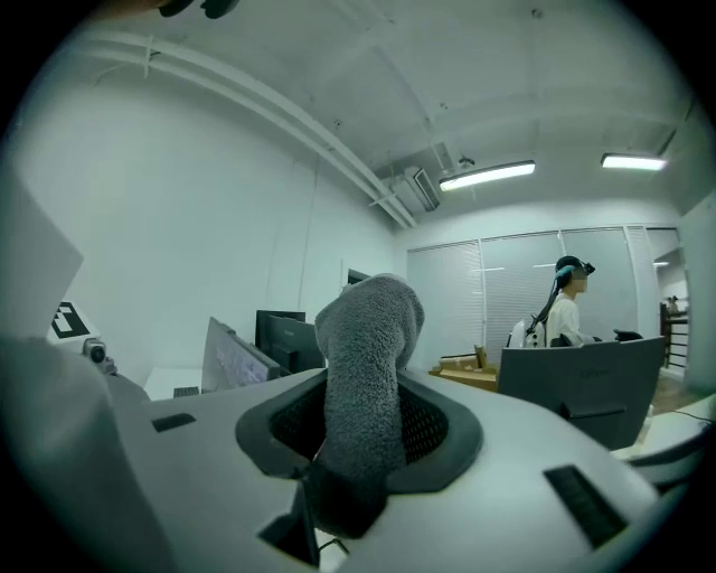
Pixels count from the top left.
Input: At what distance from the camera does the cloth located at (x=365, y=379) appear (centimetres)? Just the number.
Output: 7.5
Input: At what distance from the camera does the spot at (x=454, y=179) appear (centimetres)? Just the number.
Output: 170.7
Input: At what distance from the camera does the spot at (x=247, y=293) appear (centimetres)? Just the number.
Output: 121.6
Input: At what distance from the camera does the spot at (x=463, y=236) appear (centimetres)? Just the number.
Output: 234.7
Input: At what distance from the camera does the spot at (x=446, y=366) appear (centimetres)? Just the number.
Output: 200.9
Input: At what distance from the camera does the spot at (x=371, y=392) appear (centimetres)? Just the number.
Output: 7.4
